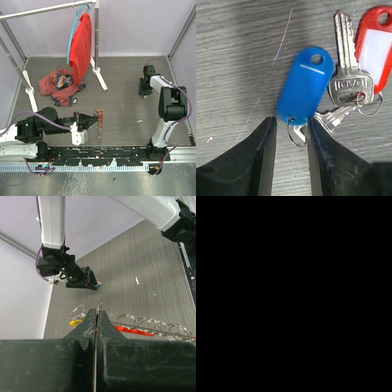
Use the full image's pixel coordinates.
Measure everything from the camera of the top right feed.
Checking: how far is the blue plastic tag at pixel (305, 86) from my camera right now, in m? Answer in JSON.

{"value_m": 0.138}

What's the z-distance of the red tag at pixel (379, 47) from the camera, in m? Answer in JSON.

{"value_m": 0.130}

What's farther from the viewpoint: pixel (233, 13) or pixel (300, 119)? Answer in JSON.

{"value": "pixel (300, 119)"}

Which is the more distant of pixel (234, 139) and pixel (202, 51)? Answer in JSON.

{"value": "pixel (234, 139)"}

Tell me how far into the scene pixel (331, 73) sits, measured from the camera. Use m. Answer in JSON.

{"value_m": 0.135}

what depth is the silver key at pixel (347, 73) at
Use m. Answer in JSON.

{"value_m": 0.137}

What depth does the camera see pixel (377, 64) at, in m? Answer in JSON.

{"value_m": 0.134}

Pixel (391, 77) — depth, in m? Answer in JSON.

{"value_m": 0.142}

